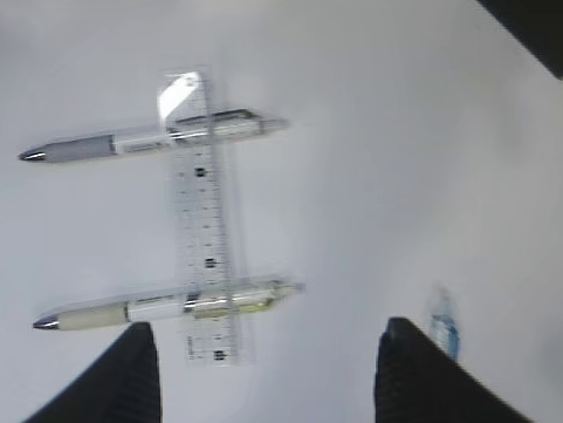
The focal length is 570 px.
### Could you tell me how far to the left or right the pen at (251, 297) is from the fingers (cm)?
0.5cm left

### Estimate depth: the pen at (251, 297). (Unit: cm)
approx. 31.4cm

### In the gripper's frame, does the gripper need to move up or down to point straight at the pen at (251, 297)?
down

